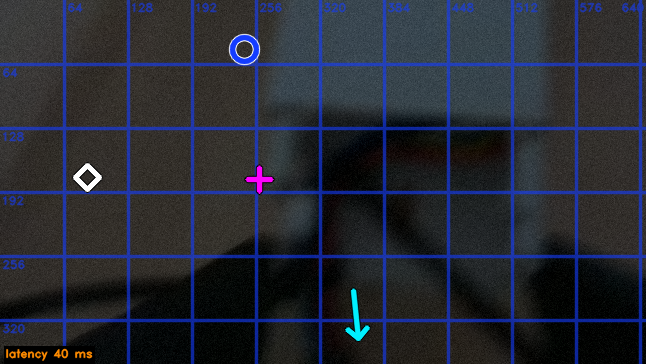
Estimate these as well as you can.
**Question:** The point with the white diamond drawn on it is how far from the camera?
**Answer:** It's 167 mm away.

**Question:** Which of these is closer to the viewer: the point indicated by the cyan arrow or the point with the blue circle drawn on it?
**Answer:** The point indicated by the cyan arrow is closer to the camera.

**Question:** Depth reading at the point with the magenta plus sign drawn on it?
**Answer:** Roughly 161 mm.

